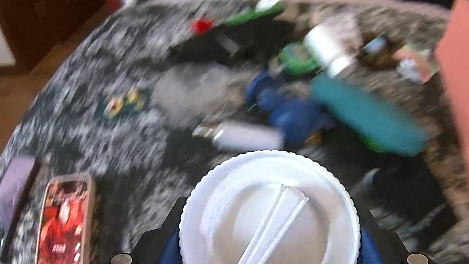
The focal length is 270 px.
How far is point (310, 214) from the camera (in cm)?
8.7
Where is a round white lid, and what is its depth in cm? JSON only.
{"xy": [311, 262], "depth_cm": 8.2}
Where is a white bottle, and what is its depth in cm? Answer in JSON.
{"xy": [234, 136], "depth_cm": 28.6}
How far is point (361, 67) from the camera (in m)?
0.397
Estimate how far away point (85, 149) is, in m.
0.296
